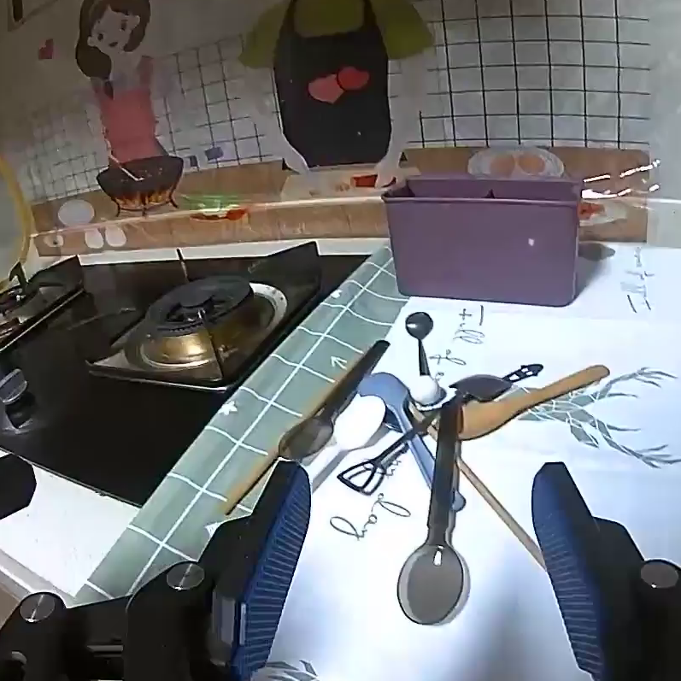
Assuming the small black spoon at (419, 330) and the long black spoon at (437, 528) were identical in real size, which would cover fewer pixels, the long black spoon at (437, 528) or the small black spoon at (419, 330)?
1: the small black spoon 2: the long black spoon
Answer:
1
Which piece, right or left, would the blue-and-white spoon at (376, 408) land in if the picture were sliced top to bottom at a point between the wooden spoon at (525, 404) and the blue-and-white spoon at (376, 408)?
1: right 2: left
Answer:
2
